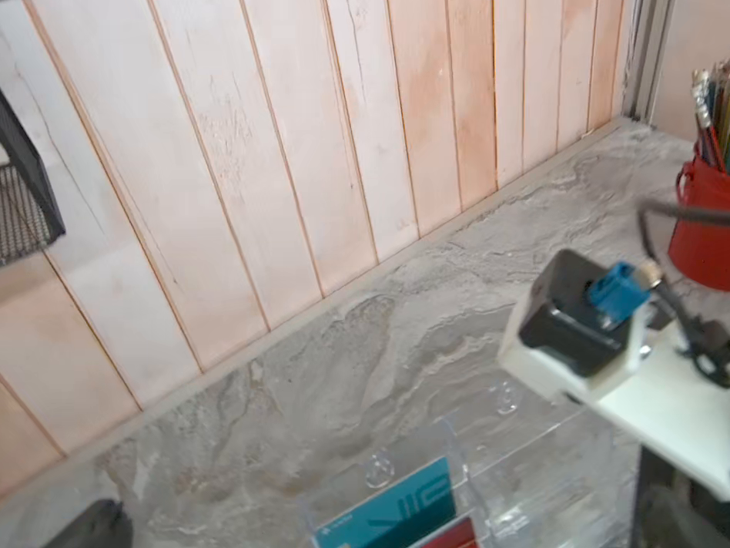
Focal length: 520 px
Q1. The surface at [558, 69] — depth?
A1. 65.5 centimetres.

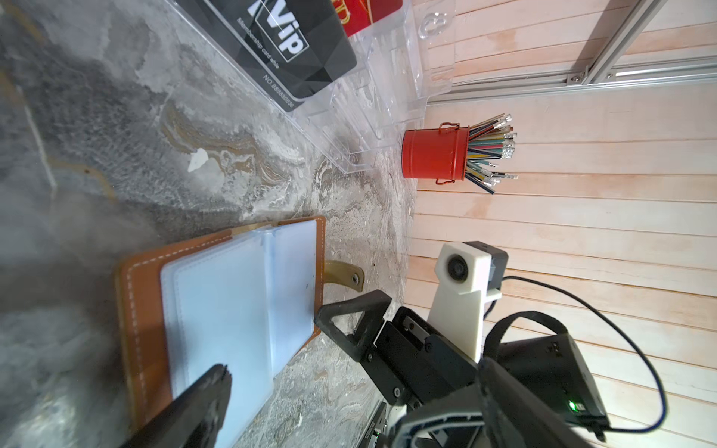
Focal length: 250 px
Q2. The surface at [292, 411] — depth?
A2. 21.8 centimetres.

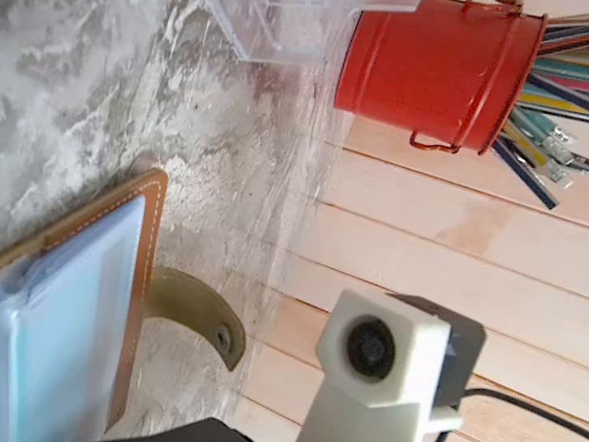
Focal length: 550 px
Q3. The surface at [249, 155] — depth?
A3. 28.2 centimetres.

